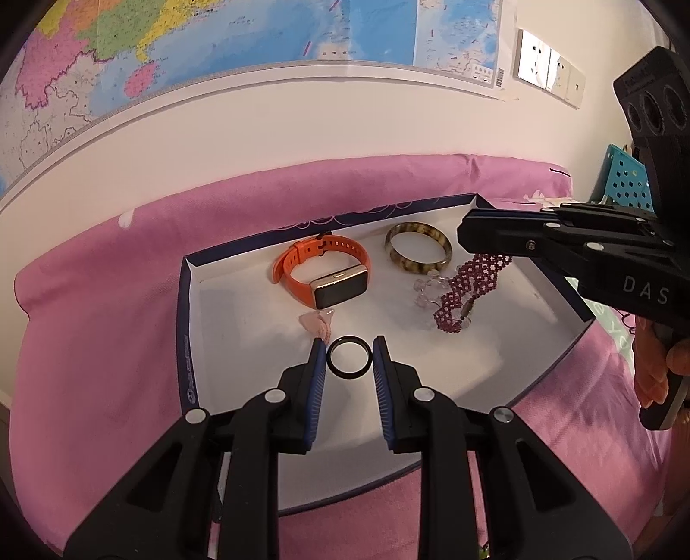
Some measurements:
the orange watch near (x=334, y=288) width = 6.8cm
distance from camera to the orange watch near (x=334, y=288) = 18.0cm
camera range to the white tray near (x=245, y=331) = 17.3cm
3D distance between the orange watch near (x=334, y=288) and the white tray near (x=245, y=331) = 7.0cm
